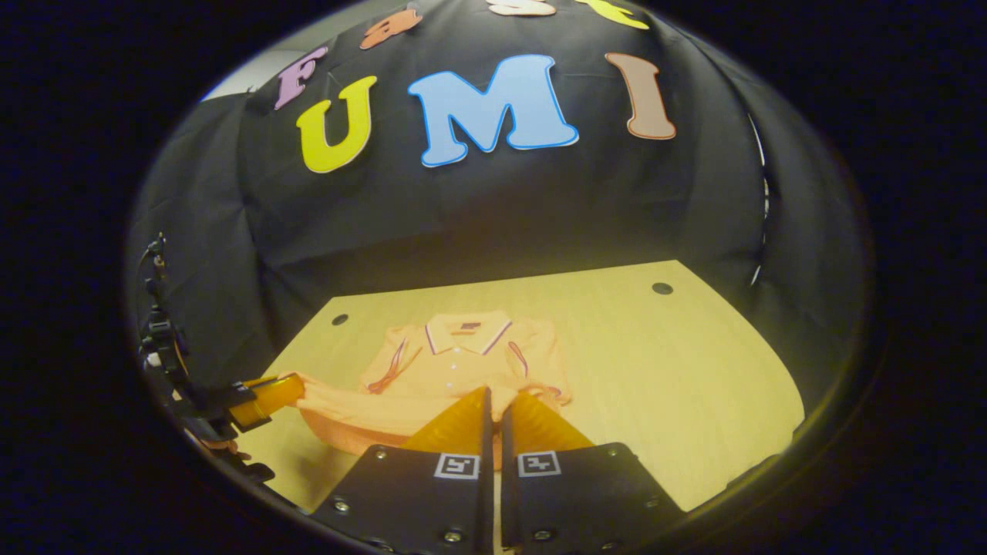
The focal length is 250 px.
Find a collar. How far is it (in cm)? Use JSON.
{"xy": [484, 324], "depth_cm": 47.7}
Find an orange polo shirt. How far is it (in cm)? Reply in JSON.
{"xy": [467, 351], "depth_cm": 42.3}
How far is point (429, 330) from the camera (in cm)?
48.2
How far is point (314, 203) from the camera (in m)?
0.53
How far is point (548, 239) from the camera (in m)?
0.58
